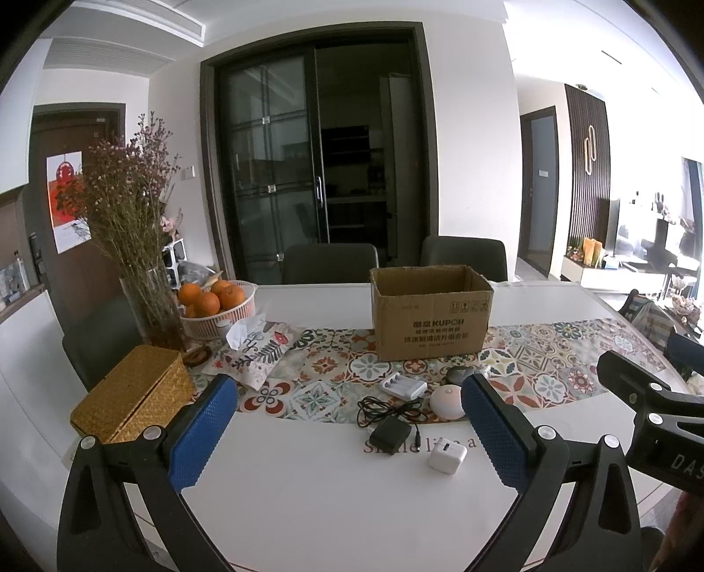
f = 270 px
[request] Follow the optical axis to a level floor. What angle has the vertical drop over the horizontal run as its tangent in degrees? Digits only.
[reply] 24
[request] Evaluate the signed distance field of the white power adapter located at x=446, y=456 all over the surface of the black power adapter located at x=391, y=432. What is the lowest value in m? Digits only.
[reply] 0.049
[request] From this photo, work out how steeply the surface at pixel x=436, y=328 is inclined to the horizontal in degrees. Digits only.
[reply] 87
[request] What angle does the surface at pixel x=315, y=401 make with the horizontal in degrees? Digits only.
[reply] 0
